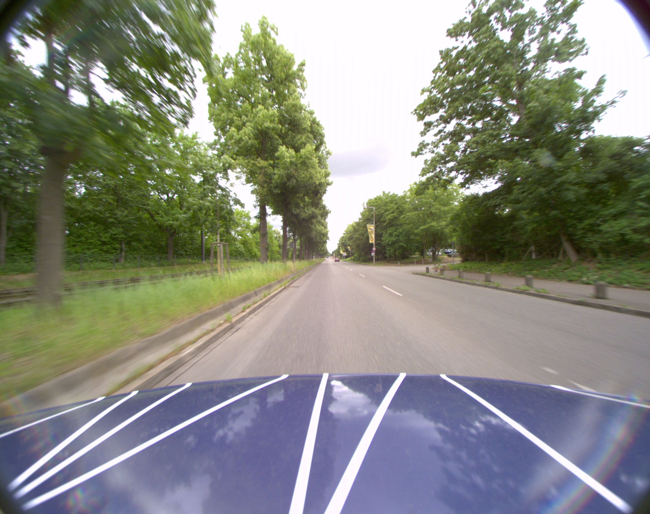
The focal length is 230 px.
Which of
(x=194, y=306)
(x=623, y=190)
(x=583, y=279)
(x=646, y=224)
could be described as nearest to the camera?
(x=194, y=306)

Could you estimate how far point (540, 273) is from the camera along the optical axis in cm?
1342

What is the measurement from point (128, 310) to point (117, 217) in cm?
2139

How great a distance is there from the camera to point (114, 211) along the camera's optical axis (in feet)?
63.9

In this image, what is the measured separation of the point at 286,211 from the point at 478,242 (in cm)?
1773

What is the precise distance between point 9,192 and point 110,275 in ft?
23.6

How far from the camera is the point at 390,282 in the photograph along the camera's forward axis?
49.3ft

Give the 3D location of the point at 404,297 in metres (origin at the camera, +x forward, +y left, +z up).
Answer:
(9.31, -3.18, -1.54)

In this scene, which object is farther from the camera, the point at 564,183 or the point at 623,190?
the point at 623,190

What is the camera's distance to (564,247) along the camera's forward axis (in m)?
12.9

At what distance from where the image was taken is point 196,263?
3127 cm

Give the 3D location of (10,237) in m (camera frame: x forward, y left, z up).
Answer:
(13.66, 18.90, 1.29)

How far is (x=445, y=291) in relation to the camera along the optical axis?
36.3ft

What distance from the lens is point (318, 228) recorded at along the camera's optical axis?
38.1 meters

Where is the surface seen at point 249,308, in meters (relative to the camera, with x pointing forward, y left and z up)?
(7.18, 2.42, -1.54)

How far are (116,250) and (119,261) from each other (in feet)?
3.63

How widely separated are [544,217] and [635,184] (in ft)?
10.8

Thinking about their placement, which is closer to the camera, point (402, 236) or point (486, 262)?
point (486, 262)

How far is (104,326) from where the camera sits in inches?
146

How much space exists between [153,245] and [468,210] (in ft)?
98.5

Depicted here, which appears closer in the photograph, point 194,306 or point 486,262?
point 194,306

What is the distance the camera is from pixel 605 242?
10954mm

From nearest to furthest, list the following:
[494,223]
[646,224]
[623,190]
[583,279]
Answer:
1. [646,224]
2. [583,279]
3. [623,190]
4. [494,223]
